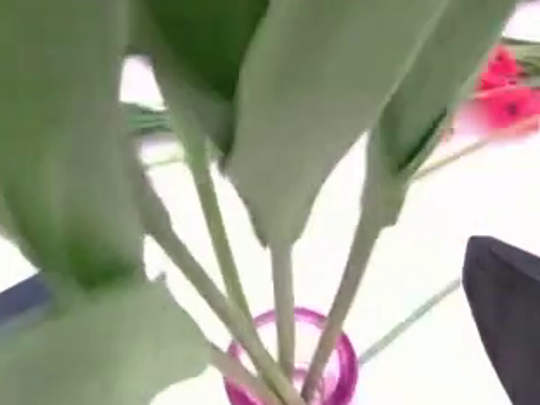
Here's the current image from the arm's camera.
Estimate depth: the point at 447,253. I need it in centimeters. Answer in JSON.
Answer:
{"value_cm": 30.7}
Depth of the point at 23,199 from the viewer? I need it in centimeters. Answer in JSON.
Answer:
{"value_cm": 6.5}
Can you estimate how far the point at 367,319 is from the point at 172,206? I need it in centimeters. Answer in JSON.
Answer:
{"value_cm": 13.6}
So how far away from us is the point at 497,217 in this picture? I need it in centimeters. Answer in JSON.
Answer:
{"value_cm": 32.1}
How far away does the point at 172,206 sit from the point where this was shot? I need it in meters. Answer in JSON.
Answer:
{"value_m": 0.345}
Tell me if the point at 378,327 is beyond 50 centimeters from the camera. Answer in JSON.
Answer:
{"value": false}
